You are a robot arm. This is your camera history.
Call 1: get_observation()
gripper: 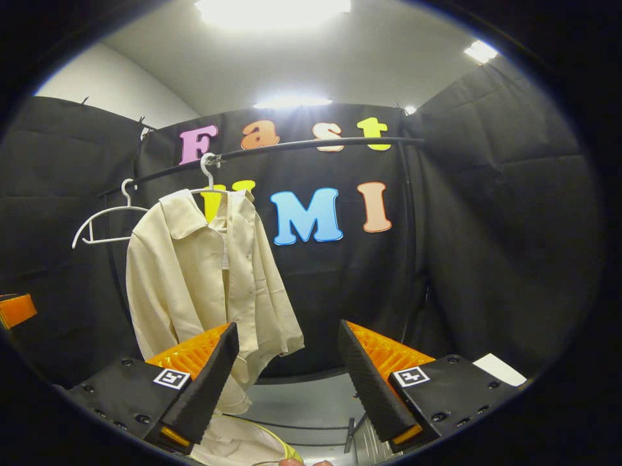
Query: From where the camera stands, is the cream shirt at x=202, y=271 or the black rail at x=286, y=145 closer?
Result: the cream shirt
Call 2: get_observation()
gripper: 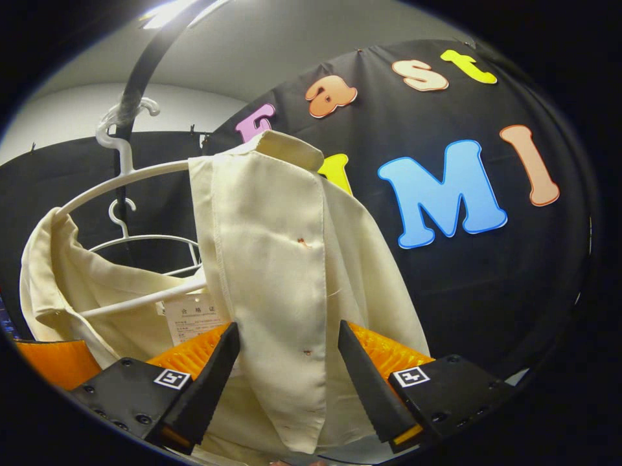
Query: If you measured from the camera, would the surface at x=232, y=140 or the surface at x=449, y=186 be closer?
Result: the surface at x=449, y=186
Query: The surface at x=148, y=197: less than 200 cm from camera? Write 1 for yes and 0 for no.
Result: 1
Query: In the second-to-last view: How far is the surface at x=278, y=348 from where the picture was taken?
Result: ~57.4 cm
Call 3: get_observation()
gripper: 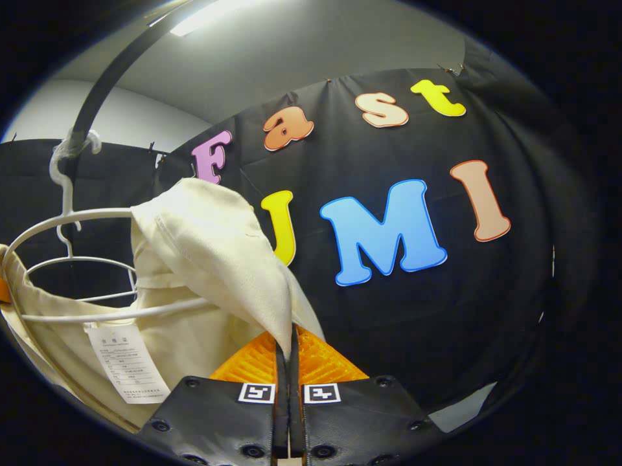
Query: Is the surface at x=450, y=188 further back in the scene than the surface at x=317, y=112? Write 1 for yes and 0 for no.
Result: 0
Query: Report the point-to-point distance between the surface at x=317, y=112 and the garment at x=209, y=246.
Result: ~84.9 cm
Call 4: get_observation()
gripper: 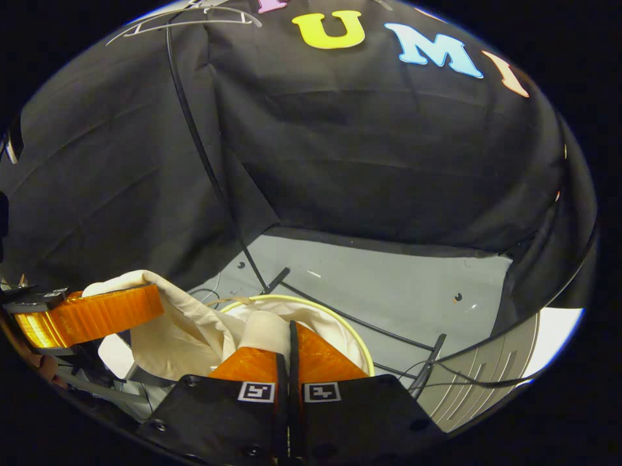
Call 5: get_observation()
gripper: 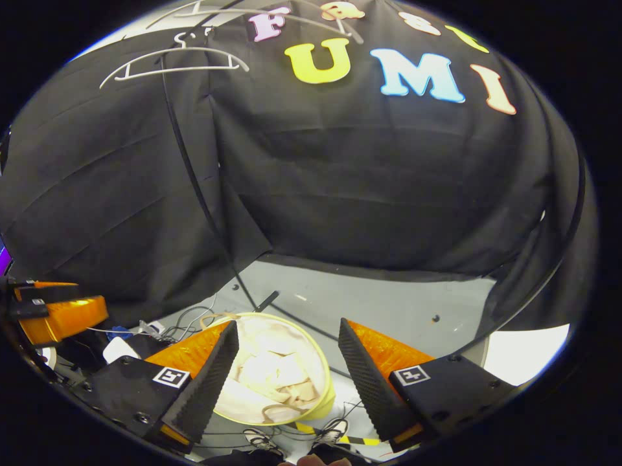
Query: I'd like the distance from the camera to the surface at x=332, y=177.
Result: ~92.9 cm
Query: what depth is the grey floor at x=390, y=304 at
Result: ~102.0 cm
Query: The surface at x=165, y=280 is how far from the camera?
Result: ~95.3 cm
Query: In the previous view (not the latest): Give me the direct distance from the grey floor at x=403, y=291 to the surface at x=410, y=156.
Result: ~70.5 cm
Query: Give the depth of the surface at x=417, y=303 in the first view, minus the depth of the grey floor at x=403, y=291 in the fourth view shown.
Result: 16.3 cm
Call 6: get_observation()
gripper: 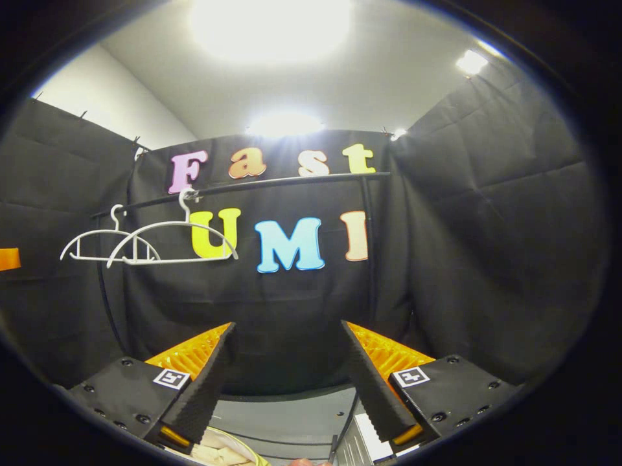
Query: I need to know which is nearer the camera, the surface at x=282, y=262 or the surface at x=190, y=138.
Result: the surface at x=282, y=262
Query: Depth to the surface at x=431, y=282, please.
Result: ~86.2 cm
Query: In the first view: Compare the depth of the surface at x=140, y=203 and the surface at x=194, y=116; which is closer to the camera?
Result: the surface at x=140, y=203
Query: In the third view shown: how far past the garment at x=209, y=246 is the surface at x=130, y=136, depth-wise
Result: ~108.2 cm
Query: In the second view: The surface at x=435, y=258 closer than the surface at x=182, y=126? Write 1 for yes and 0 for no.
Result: 1
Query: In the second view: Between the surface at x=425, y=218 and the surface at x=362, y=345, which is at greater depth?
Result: the surface at x=425, y=218
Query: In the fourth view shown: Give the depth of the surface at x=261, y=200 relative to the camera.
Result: ~111.4 cm
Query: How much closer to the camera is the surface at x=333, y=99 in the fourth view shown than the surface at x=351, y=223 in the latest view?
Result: 45.1 cm
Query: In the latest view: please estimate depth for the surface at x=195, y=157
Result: ~111.4 cm
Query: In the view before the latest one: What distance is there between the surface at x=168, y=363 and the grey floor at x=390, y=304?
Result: ~114.4 cm
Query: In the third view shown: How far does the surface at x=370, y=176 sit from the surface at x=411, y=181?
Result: ~13.4 cm
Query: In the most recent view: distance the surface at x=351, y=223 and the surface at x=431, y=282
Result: ~55.5 cm
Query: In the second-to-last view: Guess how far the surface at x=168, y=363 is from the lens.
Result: ~6.6 cm
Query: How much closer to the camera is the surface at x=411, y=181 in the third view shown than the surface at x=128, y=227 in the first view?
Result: 32.2 cm
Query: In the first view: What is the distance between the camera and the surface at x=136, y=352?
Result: ~74.4 cm
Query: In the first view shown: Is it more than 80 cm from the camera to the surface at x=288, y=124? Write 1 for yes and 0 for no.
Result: 1
